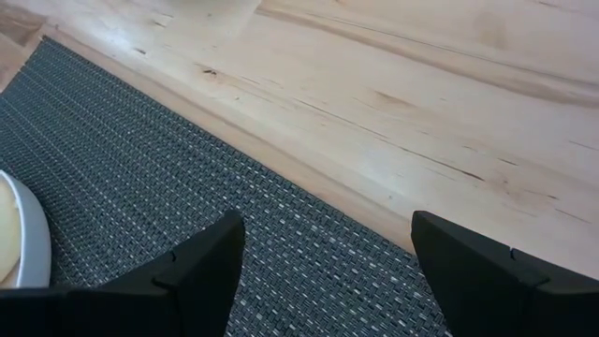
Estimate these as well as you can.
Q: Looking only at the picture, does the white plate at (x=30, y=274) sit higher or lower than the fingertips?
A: lower
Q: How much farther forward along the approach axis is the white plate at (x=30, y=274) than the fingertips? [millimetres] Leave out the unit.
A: 44
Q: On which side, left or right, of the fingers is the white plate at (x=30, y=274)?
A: left
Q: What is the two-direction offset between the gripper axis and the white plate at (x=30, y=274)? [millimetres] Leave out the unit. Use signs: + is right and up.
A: [-164, -60]
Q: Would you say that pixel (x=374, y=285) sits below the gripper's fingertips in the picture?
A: yes
